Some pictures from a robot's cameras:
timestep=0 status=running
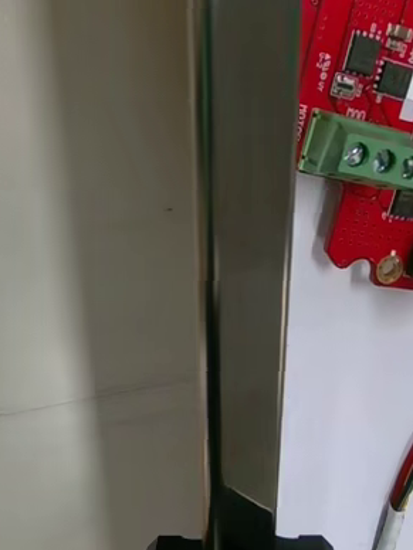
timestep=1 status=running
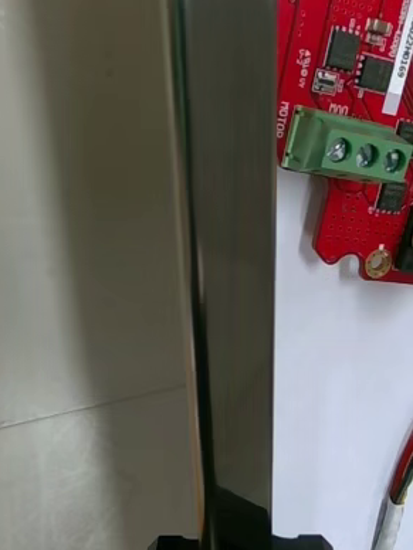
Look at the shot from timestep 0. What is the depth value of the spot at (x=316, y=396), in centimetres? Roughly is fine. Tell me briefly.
16 cm or so.

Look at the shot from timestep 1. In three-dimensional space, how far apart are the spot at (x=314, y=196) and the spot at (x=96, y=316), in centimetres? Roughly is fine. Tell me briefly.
About 5 cm.

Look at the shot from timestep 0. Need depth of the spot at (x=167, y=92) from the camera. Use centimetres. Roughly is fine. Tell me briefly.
Depth: 11 cm.

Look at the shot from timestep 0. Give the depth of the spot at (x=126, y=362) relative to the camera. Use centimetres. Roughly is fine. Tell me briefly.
It's about 13 cm away.

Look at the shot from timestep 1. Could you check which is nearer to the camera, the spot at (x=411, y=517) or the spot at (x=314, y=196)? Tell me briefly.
Going with the spot at (x=314, y=196).

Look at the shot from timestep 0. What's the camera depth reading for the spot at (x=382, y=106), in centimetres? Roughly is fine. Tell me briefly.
It's roughly 13 cm from the lens.

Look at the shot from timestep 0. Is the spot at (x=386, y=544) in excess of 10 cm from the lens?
yes

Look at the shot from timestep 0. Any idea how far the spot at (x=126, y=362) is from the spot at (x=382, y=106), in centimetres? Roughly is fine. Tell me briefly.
approx 8 cm

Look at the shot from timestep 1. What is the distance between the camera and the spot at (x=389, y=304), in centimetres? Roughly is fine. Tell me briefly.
The depth is 13 cm.

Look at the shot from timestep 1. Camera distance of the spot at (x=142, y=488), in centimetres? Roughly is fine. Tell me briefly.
Approximately 13 cm.

